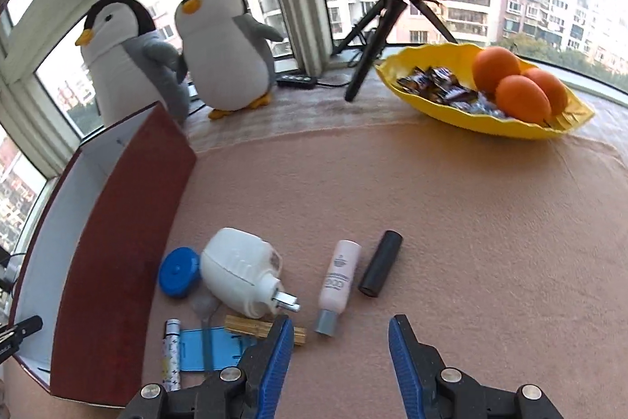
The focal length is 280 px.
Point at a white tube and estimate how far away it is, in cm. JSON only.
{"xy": [337, 282], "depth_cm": 19.7}
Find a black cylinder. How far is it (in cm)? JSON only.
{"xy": [384, 255], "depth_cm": 20.7}
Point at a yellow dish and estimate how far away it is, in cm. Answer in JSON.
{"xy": [457, 57], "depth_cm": 31.6}
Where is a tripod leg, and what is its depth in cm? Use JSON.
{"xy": [392, 16], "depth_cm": 24.9}
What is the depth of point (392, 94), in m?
0.337
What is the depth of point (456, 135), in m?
0.281
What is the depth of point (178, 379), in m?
0.184
